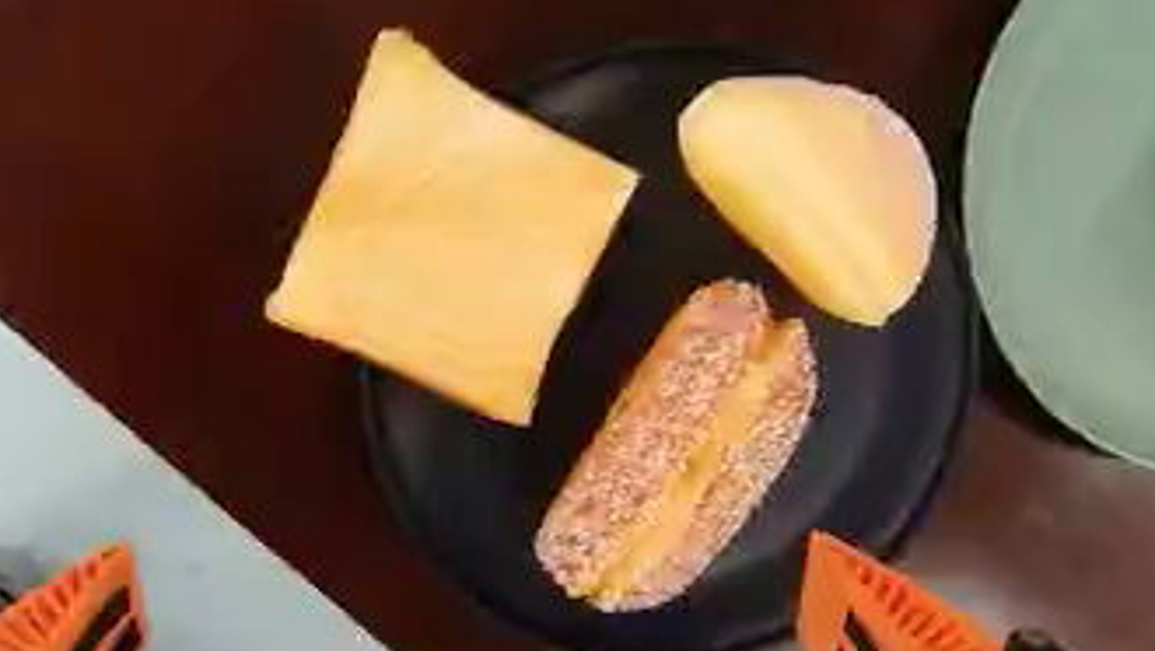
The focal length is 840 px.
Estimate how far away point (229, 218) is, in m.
0.336
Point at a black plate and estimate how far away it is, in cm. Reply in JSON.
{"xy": [463, 481], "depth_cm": 34.4}
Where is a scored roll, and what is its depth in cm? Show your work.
Pixel: (705, 421)
Edges: (581, 601), (775, 323)
Apparent span = √((775 − 581)² + (601 − 323)²) = 339 px
Real span ≈ 12.7 cm
Depth = focal length × real span / apparent span = 840 × 12.7 / 339 = 31.5 cm
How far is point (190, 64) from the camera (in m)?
0.328
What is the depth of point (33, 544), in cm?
101.0
